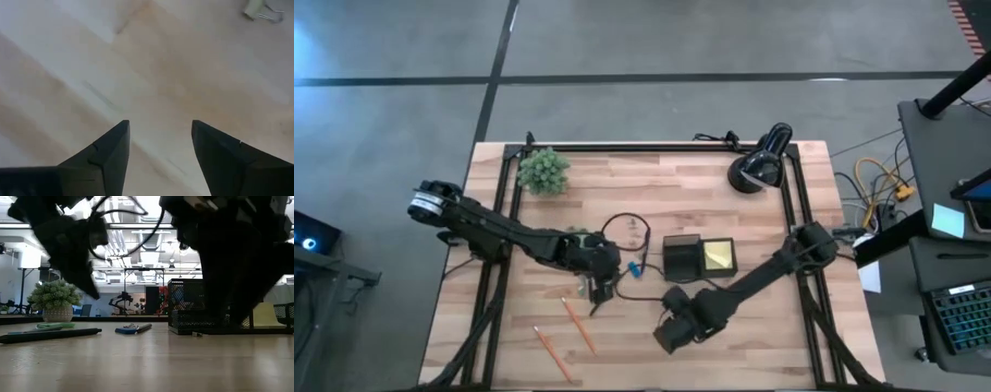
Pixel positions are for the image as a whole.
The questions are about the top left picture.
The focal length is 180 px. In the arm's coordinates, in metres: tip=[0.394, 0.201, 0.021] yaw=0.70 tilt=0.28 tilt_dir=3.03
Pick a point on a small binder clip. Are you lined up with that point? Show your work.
Small binder clip: at (254, 7)
Spot straight below the gripper: (168, 117)
Error right in the image ≈ 0.053 m
Error up in the image ≈ 0.074 m
Image right, in the arm's axes = (cos(yaw), sin(yaw)) = (cos(0.70), sin(0.70)) = (0.765, 0.644)
Image up, in the arm's axes = (-sin(yaw), cos(yaw)) = (-0.644, 0.765)
Move = error right × image right + error up × image up = 0.053 × (0.765, 0.644) + 0.074 × (-0.644, 0.765) = (-0.007, 0.091) m
Goal = tip + move = (0.394, 0.201) + (-0.007, 0.091) = (0.387, 0.292) m
Length of the move = √((-0.007)² + 0.091²) = 0.091 m
Lined up (within 0.02 m)? 0.091 ≥ 0.02, so no
